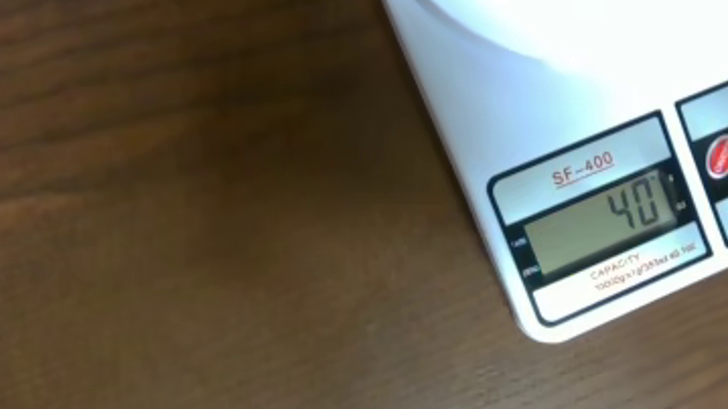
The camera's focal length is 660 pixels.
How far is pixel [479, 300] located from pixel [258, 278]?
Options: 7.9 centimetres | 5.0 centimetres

7.9 centimetres

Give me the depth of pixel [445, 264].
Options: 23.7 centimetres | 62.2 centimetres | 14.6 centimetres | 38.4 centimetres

23.7 centimetres

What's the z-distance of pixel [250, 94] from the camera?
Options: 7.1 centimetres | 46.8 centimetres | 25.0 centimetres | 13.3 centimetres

25.0 centimetres

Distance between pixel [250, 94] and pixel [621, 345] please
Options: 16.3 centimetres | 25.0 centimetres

16.3 centimetres

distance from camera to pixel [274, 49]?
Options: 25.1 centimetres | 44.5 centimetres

25.1 centimetres

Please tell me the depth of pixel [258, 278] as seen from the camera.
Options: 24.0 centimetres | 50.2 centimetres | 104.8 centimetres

24.0 centimetres

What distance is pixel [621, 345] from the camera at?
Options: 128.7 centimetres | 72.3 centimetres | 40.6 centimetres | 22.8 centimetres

22.8 centimetres

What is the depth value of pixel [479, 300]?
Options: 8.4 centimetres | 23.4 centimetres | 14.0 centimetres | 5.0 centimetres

23.4 centimetres

